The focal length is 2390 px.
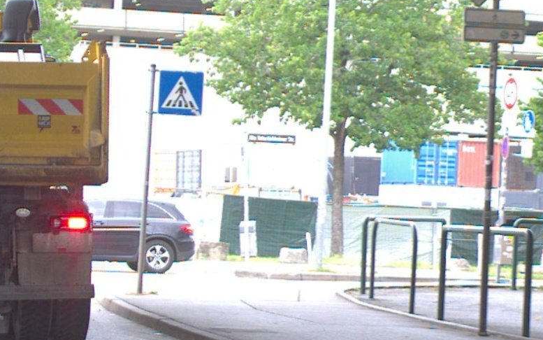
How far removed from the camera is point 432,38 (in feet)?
205

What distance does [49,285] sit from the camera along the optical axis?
2138cm

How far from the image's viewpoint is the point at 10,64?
1008 inches

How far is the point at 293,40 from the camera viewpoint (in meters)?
64.2

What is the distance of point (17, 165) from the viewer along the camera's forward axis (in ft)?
67.7

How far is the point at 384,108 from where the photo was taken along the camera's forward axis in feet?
205

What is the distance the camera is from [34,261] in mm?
21064

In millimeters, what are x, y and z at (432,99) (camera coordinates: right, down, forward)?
(4346, -1870, 64445)

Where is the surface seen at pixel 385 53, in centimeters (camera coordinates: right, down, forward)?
(295, -299, 6222)

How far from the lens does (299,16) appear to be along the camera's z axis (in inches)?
2553

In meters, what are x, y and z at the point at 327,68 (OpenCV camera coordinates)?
(1.45, -2.61, 61.94)

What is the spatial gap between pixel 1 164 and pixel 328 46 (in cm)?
4158

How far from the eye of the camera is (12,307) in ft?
71.2
